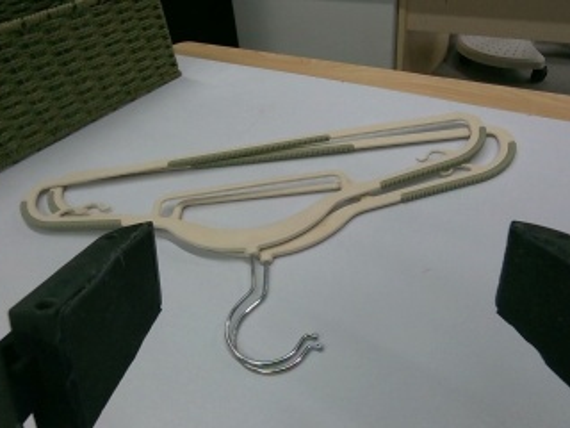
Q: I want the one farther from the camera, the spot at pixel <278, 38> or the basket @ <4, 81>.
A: The spot at pixel <278, 38>
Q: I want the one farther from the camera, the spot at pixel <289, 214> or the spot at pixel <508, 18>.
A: The spot at pixel <508, 18>
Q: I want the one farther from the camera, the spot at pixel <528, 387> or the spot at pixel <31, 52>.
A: The spot at pixel <31, 52>
